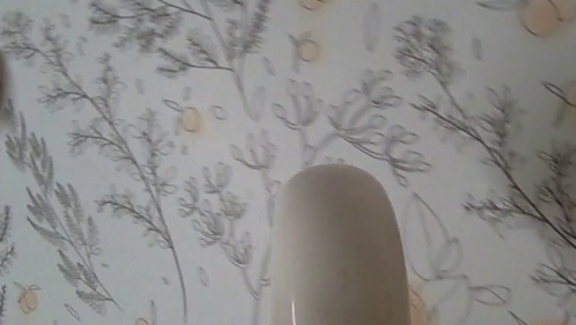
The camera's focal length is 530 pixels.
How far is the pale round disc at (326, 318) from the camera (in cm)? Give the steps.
Actual size ≈ 1.9 cm
Opposite edges: (272, 322), (410, 312)
Size in the image = sqrt((410 - 272)^2 + (322 - 312)^2) = 138 px
Distance = focal length * actual size / size in the image = 530 * 1.9 / 138 = 7.3 cm
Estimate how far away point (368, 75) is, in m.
0.16
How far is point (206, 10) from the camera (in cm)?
18.8
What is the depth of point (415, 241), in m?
0.16
